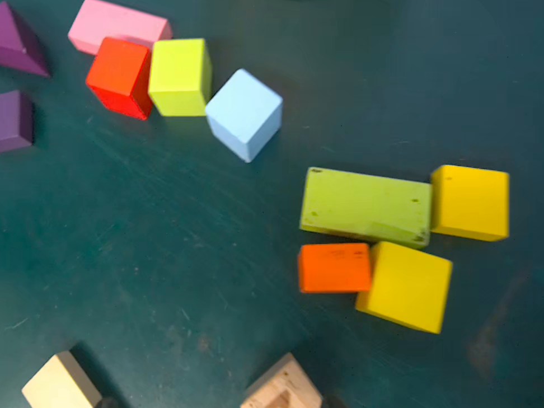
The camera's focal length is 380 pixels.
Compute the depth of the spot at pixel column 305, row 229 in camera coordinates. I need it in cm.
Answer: roughly 21.0 cm
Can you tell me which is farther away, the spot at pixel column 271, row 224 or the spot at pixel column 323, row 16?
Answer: the spot at pixel column 323, row 16
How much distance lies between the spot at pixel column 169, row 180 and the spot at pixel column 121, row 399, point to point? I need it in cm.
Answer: roughly 11.7 cm
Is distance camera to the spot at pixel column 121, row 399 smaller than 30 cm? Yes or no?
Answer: yes
